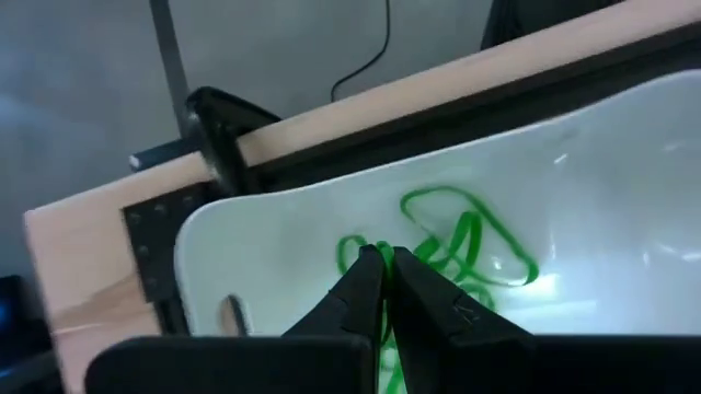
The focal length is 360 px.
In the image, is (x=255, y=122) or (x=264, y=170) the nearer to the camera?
(x=264, y=170)

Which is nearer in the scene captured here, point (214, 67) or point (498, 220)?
point (498, 220)

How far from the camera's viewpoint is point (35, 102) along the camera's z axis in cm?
143.9

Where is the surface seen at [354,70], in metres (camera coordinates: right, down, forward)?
(0.002, -0.391, 1.067)

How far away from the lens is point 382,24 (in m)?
1.04

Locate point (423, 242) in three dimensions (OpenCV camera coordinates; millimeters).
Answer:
(38, 23, 192)

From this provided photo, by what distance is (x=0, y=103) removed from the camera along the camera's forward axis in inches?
58.62

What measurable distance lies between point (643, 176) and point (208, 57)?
4.295 ft

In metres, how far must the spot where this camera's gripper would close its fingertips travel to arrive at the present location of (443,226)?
0.09

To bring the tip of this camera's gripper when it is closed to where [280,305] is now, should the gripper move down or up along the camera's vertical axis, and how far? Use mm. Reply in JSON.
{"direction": "down", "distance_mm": 40}

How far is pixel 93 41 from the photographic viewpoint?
1.34 metres

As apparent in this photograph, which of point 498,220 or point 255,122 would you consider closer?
point 498,220

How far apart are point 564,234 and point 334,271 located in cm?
12.3

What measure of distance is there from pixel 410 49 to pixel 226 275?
3.270ft

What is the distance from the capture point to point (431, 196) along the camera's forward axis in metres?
0.19

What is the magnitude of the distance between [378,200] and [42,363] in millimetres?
1521

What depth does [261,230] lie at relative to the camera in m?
0.18

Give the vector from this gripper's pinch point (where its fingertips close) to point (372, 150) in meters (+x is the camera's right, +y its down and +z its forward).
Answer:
(0.000, -0.045, 0.078)

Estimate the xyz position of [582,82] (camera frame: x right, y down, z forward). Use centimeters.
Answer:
(10.8, -5.5, 16.5)

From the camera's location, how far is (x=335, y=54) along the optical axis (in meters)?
1.08

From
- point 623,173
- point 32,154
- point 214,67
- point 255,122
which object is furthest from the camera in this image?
point 32,154

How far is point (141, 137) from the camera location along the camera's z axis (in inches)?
51.11

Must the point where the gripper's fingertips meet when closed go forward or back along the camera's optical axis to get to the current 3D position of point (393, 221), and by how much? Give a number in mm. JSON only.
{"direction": "forward", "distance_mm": 87}

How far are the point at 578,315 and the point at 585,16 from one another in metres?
0.15

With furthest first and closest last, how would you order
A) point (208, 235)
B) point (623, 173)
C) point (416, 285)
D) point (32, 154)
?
point (32, 154) > point (623, 173) > point (208, 235) > point (416, 285)

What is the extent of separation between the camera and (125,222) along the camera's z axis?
22.0cm
